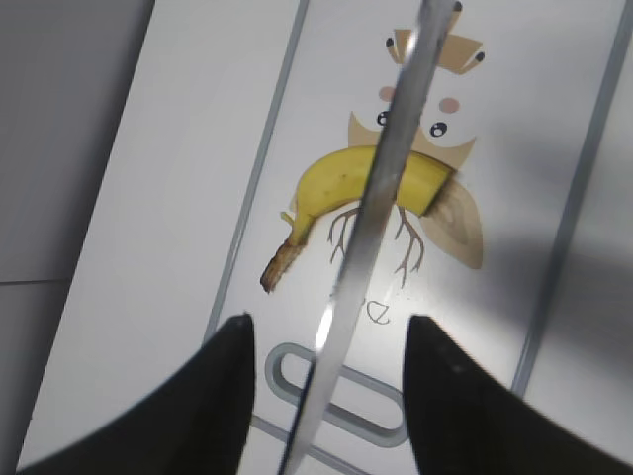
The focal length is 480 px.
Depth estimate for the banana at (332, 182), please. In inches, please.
13.0 inches
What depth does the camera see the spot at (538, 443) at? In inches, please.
2.7 inches
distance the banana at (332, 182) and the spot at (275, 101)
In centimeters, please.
9.5 centimeters
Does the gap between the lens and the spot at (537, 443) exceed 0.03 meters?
yes
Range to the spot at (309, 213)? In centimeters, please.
34.7 centimeters
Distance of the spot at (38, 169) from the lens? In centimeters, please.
41.3 centimeters
